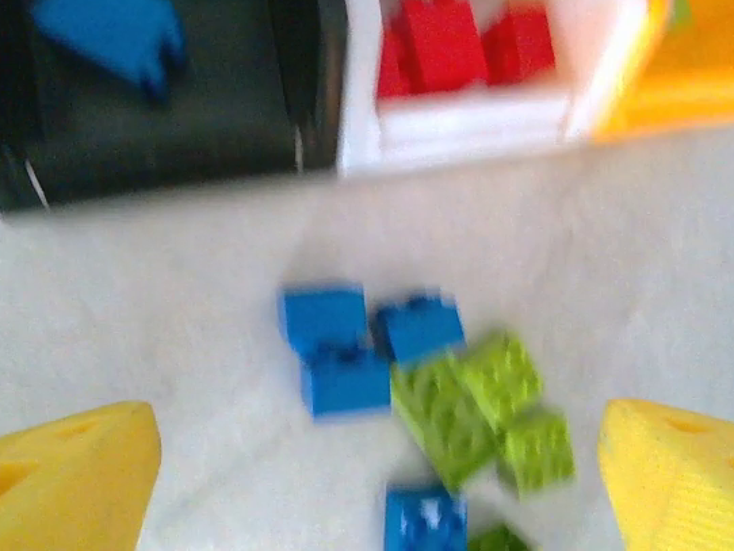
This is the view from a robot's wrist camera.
In gripper coordinates, the offset from the fingertips to the blue lego @ (96, 10) is 0.099m to the left, 0.060m up and 0.136m forward.
The straight-line distance between the gripper tips and the black plastic bin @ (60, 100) is 0.194m.
The gripper's remaining advance to be level with the small blue brick @ (343, 381) is 0.093m.
